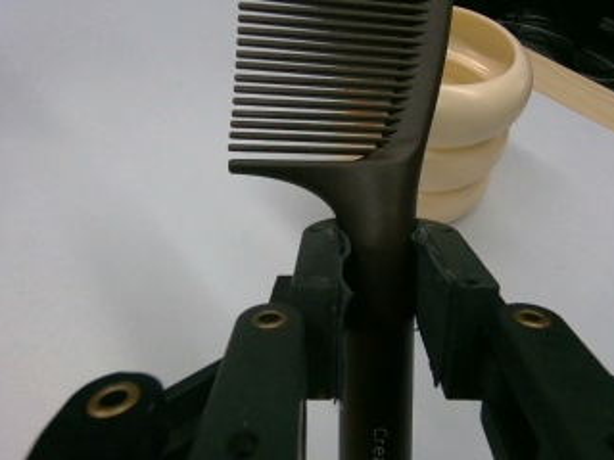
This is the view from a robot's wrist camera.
<question>farther from camera: the point at x=135, y=123 than the point at x=127, y=319?</question>
<answer>yes</answer>
<question>In terms of depth, which comes first from the camera: the point at x=181, y=22 or the point at x=434, y=39?</question>
<answer>point at x=434, y=39</answer>
<question>Need depth of the point at x=566, y=98 from the camera. Measure in centimeters. No need to be exact.</question>
<answer>37</answer>
<question>From the camera, how far is the point at x=520, y=48 in centimeters? No need to be exact.</question>
<answer>20</answer>
<question>What is the depth value of the point at x=421, y=85 in centimeters? No need to be exact.</question>
<answer>9</answer>
<question>Measure how far the point at x=181, y=22 and the point at x=135, y=123 are from each other. Measure in centimeters. No need to be exact.</question>
<answer>15</answer>
<question>The point at x=127, y=319 is how far from the point at x=520, y=48 in centimeters? No need to be exact.</question>
<answer>24</answer>
